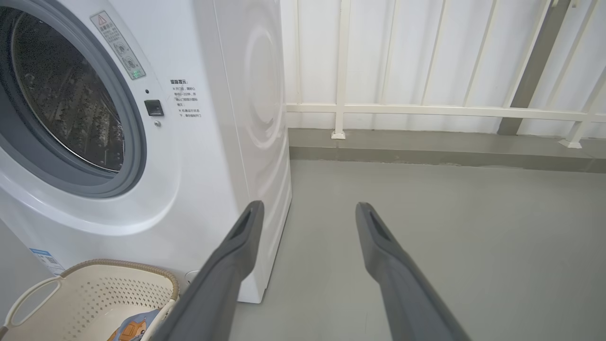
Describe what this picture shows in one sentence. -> Two dark gripper fingers reach over a grey floor beside a white front-loading machine, with a cream basket in front of it and a pale railing along the back.
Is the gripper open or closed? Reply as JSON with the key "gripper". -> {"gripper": "open"}
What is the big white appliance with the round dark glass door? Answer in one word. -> Washer
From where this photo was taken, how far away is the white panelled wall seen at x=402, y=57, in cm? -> Maybe 91.2 cm.
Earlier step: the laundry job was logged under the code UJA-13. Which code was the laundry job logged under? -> The laundry job was logged under the code UJA-13.
